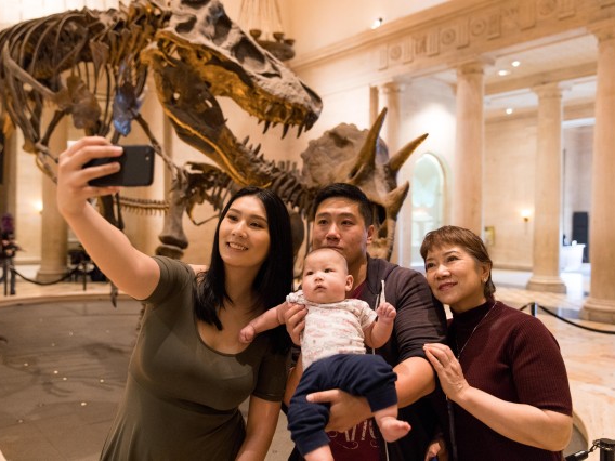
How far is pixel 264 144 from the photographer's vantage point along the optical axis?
13.6 metres

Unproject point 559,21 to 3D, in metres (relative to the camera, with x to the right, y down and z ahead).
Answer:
(4.35, -3.62, 8.82)

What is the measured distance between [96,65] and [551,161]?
1108cm

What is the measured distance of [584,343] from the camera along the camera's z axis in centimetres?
665

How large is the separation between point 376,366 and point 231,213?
2.01 ft

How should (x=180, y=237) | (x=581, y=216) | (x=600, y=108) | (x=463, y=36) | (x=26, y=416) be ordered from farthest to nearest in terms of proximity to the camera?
(x=581, y=216) → (x=463, y=36) → (x=600, y=108) → (x=180, y=237) → (x=26, y=416)

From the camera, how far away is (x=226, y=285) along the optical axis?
1.54 meters

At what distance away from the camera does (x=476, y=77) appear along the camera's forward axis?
1019 cm

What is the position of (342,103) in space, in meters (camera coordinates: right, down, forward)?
(0.88, -3.17, 12.66)

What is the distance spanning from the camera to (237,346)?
1.51 metres

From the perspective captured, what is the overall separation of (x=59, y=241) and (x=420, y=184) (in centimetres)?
894

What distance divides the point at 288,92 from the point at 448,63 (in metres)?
7.81

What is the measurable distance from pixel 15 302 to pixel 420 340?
323 inches

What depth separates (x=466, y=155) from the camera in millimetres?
10324

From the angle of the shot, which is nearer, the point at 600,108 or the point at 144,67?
the point at 144,67

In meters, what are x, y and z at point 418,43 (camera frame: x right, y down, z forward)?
(2.38, -4.00, 10.89)

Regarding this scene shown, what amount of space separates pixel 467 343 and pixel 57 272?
11689mm

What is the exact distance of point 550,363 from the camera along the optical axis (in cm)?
135

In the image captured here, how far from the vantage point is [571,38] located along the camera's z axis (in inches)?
358

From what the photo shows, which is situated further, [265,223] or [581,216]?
[581,216]

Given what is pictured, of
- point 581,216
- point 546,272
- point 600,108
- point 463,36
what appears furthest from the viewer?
point 581,216

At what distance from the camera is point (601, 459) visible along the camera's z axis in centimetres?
214
